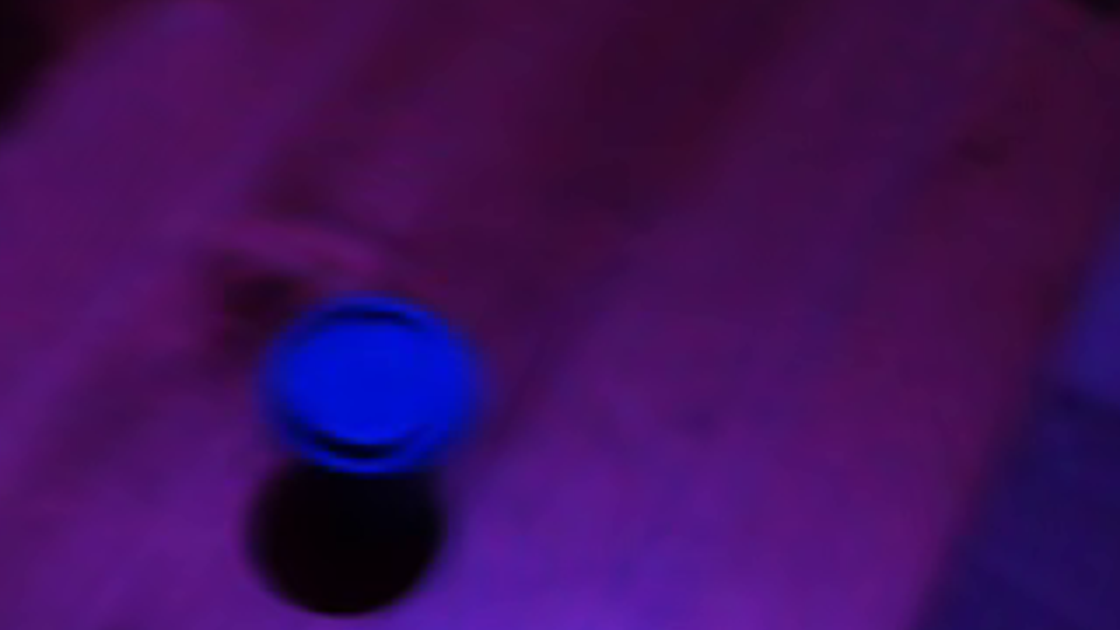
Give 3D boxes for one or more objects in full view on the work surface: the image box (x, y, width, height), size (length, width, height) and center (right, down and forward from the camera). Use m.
- dark cup: [252, 294, 231, 318]; [0.043, 0.036, 0.040]; [-0.037, 0.026, 0.289] m

